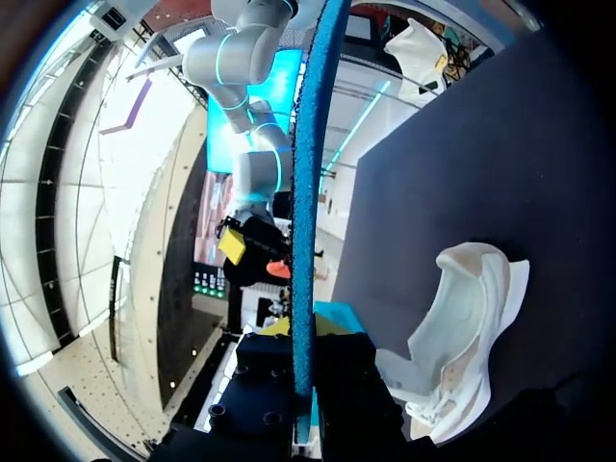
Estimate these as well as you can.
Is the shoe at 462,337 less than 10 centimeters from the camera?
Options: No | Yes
No
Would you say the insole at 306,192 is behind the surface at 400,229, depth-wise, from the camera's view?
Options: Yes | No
No
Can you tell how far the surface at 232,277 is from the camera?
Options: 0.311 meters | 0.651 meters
0.311 meters
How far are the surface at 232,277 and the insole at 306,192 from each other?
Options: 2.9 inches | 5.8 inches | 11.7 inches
11.7 inches
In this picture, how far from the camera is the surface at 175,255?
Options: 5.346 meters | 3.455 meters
5.346 meters
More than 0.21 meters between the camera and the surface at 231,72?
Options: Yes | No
Yes
